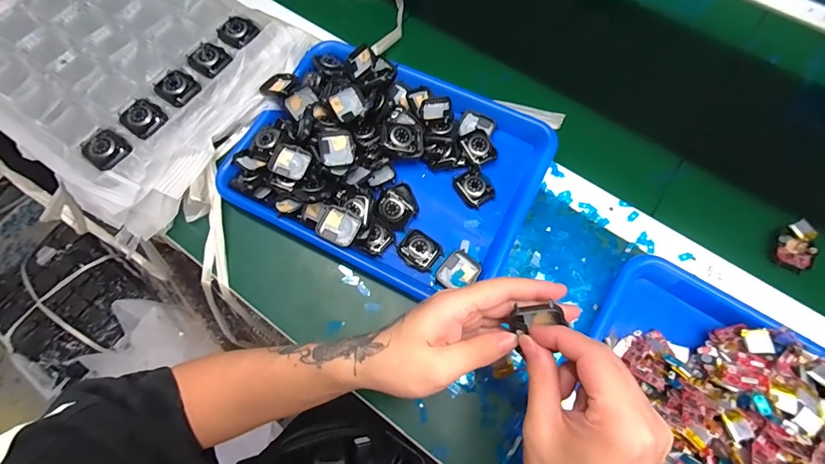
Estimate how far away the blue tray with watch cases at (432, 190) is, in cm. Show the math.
Edges: (261, 112), (519, 233)
Real span ~ 33.1 cm
Apparent span = sqrt((519 - 261)**2 + (233 - 112)**2) = 285 px
Focal length ~ 380 px
Distance = focal length * real span / apparent span = 380 * 33.1 / 285 = 44.1 cm
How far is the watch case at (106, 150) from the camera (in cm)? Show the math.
Edges: (90, 163), (122, 136)
Real span ~ 4.3 cm
Apparent span = sqrt((122 - 90)**2 + (163 - 136)**2) = 42 px
Distance = focal length * real span / apparent span = 380 * 4.3 / 42 = 38.9 cm
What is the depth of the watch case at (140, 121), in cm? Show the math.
Edges: (129, 131), (157, 105)
Real span ~ 4.2 cm
Apparent span = sqrt((157 - 129)**2 + (131 - 105)**2) = 38 px
Distance = focal length * real span / apparent span = 380 * 4.2 / 38 = 42.0 cm
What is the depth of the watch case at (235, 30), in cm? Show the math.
Edges: (225, 43), (250, 19)
Real span ~ 4.1 cm
Apparent span = sqrt((250 - 225)**2 + (43 - 19)**2) = 35 px
Distance = focal length * real span / apparent span = 380 * 4.1 / 35 = 44.5 cm
